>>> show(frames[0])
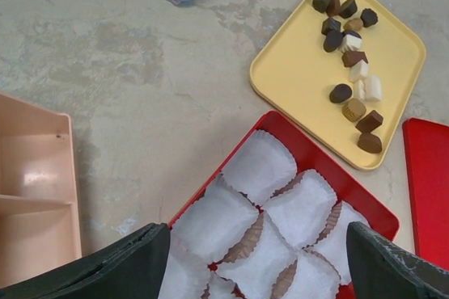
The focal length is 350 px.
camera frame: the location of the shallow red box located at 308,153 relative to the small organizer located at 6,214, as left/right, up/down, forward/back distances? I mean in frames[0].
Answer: right by 25.5 centimeters, then up by 5.5 centimeters, then forward by 12.0 centimeters
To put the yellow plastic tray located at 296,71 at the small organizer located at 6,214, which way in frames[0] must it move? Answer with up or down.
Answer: down
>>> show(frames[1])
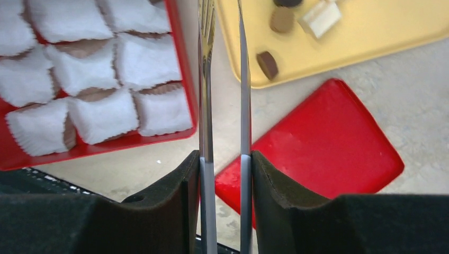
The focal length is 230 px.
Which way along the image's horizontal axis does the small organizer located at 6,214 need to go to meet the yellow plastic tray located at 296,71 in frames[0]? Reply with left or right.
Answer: right
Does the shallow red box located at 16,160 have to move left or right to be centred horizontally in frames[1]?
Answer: right
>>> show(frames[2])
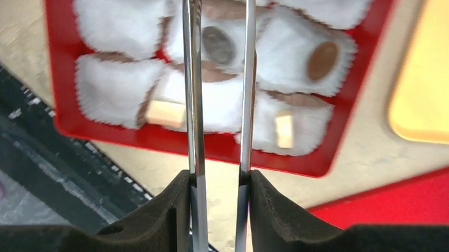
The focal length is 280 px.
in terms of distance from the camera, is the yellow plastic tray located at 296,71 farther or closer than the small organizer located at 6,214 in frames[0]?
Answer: farther
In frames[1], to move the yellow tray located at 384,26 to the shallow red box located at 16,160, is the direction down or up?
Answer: down
